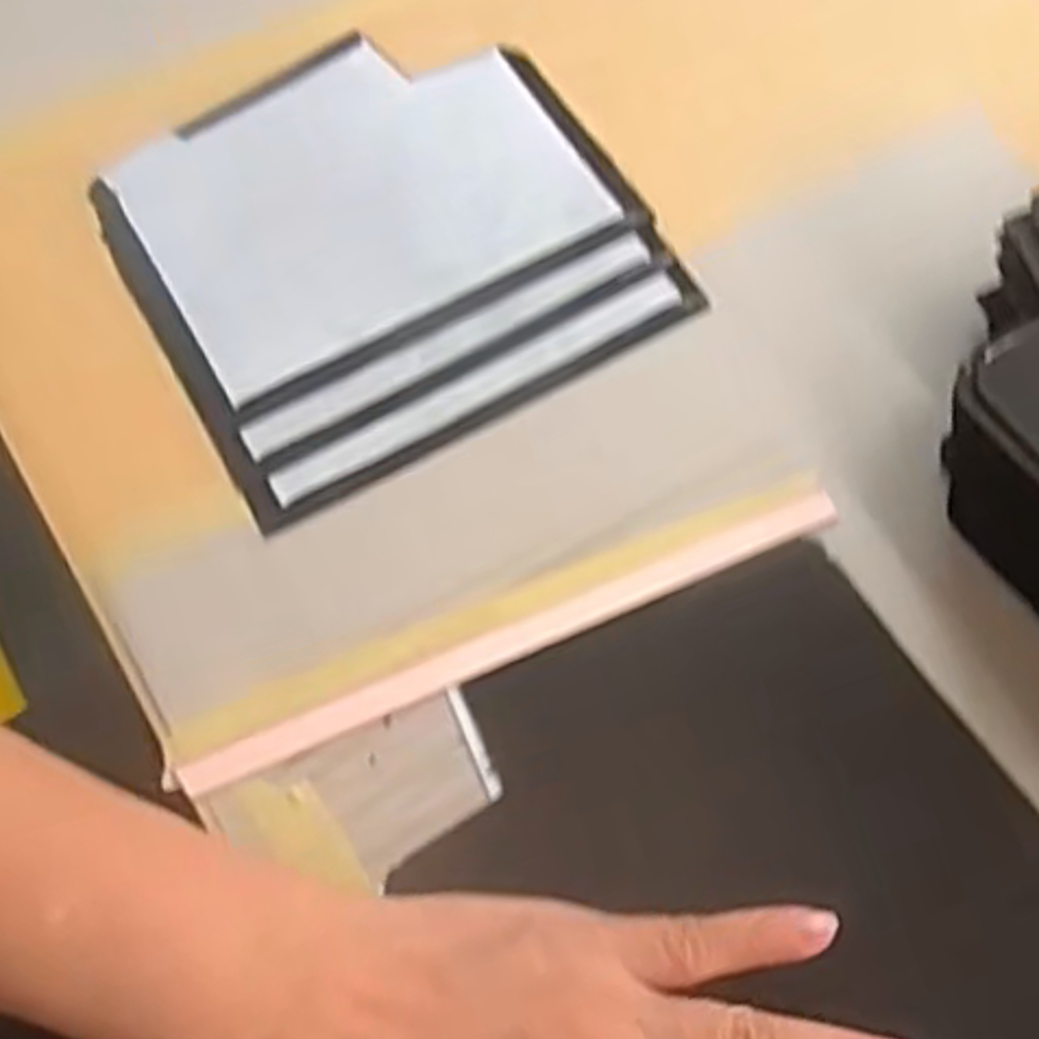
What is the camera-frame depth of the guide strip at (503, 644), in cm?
39.1
